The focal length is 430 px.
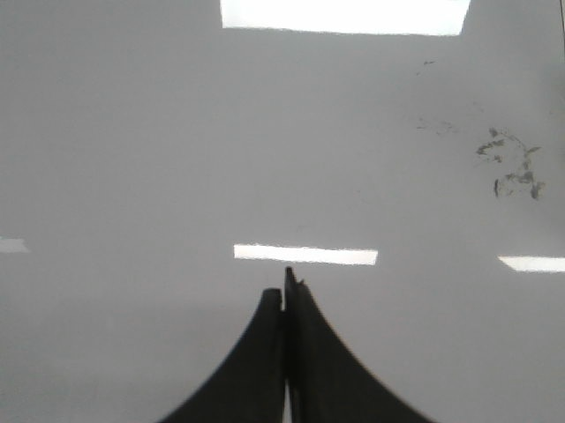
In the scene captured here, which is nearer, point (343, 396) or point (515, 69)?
point (343, 396)

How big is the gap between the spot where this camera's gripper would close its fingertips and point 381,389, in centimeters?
4.9

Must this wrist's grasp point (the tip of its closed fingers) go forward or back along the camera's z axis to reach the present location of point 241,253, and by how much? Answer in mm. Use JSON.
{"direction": "forward", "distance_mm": 221}

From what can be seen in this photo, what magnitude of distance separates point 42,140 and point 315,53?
0.23m

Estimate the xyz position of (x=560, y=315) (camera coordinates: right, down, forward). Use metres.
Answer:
(0.213, 0.086, 0.333)

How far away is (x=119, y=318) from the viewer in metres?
0.33

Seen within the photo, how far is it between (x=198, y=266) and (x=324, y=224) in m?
0.10

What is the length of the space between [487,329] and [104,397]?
0.29 m

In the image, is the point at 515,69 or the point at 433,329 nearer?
the point at 433,329

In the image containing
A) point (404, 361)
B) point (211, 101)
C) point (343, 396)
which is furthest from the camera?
point (211, 101)

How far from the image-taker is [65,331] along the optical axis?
0.33 m

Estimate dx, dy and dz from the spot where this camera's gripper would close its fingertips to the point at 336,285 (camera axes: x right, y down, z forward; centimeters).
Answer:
(4.1, 3.3, 21.9)

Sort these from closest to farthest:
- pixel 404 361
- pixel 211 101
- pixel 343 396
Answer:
pixel 343 396
pixel 404 361
pixel 211 101

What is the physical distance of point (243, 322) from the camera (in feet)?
1.08

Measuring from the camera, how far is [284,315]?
0.10 m

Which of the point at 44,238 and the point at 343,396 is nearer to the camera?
the point at 343,396

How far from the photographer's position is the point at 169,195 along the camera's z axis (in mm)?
344

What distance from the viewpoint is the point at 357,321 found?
1.087ft

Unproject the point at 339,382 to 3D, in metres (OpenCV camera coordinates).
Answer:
(0.010, 0.029, 0.071)

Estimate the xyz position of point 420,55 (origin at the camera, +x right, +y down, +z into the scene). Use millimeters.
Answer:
(118, -123, 367)

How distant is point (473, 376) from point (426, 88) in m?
0.23

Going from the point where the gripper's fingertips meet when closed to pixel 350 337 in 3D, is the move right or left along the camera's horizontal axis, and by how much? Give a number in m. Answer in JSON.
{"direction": "right", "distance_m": 0.051}

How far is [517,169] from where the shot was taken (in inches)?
13.87

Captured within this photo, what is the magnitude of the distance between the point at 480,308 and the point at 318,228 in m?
0.14

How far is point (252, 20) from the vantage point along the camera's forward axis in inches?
14.51

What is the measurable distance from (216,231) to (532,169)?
258 millimetres

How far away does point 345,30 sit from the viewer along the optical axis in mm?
369
